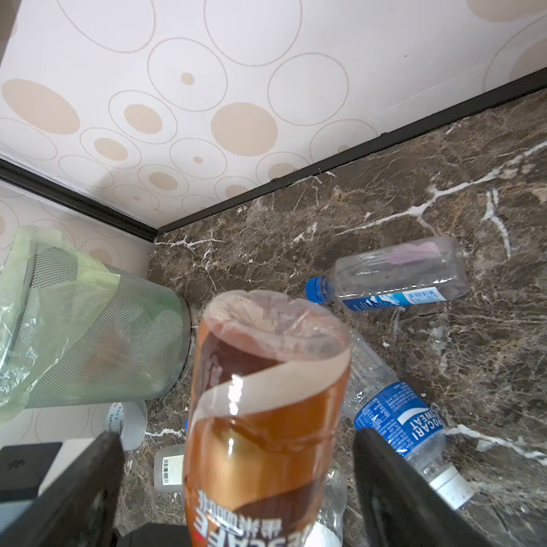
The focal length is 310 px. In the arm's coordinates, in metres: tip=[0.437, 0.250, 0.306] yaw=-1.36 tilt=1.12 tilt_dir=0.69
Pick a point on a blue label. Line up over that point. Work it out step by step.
Blue label: pixel (398, 415)
Spot straight below the gripper: (238, 445)
Offset right in the image ≈ -0.025 m (measured in the arm's xy plane; from this camera angle, the point appears right of the landing spot)
Offset up in the image ≈ 0.013 m
Image right, in the arm's axes = (cos(yaw), sin(yaw)) = (cos(-1.36), sin(-1.36)) = (0.209, -0.978)
Image up, in the arm's axes = (-sin(yaw), cos(yaw)) = (0.978, 0.209)
Move = offset right * image right + offset up * image up = -0.025 * (0.209, -0.978) + 0.013 * (0.978, 0.209) = (0.007, 0.027) m
Target = tip + move = (0.437, 0.250) + (0.007, 0.027) = (0.444, 0.277) m
Distance to move = sqrt(0.007^2 + 0.027^2) = 0.028 m
Lined up already (within 0.02 m)? 0.028 >= 0.02, so no
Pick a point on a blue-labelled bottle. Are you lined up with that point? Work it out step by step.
Blue-labelled bottle: pixel (410, 274)
Spot straight below the gripper: (238, 445)
Offset right in the image ≈ 0.012 m
Offset up in the image ≈ 0.128 m
Image right, in the arm's axes = (cos(yaw), sin(yaw)) = (cos(-1.36), sin(-1.36)) = (0.209, -0.978)
Image up, in the arm's axes = (-sin(yaw), cos(yaw)) = (0.978, 0.209)
Move = offset right * image right + offset up * image up = 0.012 * (0.209, -0.978) + 0.128 * (0.978, 0.209) = (0.128, 0.015) m
Target = tip + move = (0.437, 0.250) + (0.128, 0.015) = (0.565, 0.265) m
Distance to move = sqrt(0.128^2 + 0.015^2) = 0.129 m
Lined up (within 0.02 m)? 0.129 >= 0.02, so no
